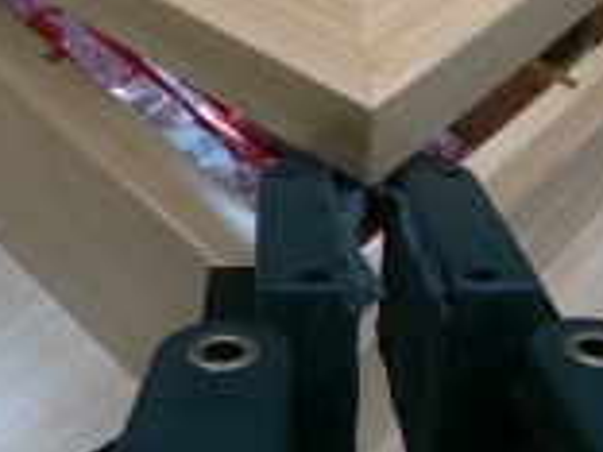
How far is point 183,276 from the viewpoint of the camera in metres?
0.140

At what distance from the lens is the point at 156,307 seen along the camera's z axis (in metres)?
0.160

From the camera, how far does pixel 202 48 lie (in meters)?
0.105

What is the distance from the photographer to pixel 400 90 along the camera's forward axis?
9.7 centimetres

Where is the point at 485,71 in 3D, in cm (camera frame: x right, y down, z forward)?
(2.4, -2.0, 10.9)

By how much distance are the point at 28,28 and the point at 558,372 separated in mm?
126

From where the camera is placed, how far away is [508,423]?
0.083 meters

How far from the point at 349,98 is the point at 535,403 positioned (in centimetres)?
4.0

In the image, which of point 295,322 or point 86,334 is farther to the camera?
point 86,334

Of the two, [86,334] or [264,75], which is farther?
[86,334]

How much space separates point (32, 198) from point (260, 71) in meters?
0.092

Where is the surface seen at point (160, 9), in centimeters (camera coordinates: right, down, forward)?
(-1.8, -2.7, 10.6)

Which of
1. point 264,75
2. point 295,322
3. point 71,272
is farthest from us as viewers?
point 71,272

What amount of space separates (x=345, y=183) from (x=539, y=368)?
3.8 centimetres

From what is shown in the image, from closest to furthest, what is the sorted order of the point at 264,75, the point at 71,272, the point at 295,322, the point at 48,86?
1. the point at 295,322
2. the point at 264,75
3. the point at 48,86
4. the point at 71,272

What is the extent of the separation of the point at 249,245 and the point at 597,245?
5.58 inches

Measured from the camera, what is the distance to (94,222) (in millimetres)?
158

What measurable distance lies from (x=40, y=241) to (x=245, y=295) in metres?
0.111

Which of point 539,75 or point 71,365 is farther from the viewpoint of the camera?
point 71,365

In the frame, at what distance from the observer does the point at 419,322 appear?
88 mm

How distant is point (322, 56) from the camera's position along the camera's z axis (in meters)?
0.100

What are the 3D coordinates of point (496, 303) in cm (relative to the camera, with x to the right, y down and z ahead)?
(1.8, 0.7, 7.8)

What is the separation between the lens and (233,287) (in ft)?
0.308
